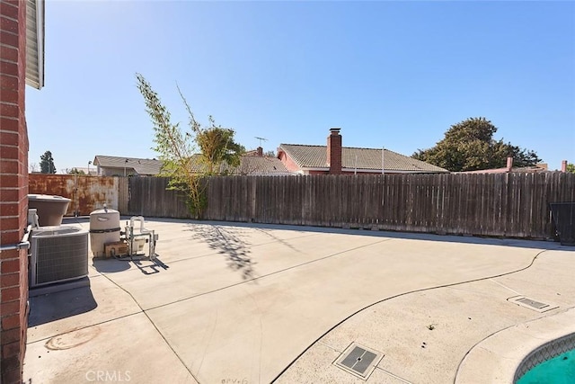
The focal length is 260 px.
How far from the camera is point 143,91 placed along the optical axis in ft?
33.3

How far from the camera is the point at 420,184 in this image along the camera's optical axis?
8.60 meters

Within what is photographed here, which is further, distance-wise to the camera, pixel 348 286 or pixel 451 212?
pixel 451 212

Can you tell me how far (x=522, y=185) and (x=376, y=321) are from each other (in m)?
7.42

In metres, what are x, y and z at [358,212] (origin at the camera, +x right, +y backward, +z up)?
(2.57, -9.41, -0.74)

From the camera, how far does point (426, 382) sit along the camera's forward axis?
1864 millimetres

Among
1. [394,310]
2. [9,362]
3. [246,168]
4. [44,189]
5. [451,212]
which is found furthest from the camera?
[246,168]

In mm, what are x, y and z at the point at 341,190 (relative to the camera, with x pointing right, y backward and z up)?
(2024, -9742, 67)

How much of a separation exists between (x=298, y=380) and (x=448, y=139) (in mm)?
38995

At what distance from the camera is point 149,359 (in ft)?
7.02

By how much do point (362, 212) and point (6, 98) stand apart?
355 inches

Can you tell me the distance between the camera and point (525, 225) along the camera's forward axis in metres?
7.30

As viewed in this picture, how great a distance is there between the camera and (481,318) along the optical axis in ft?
9.16

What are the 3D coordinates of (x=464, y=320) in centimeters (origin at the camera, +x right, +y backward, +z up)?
(187, -275, -135)

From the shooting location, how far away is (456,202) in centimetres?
809

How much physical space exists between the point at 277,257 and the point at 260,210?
229 inches

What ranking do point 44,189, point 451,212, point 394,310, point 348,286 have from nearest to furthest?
1. point 394,310
2. point 348,286
3. point 451,212
4. point 44,189

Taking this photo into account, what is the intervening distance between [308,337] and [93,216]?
4762 millimetres

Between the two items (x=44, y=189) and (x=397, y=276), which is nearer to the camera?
(x=397, y=276)

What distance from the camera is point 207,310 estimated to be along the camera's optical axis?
118 inches

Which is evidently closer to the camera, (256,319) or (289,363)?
(289,363)

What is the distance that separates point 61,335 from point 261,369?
1986mm

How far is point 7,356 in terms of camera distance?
1.65 metres
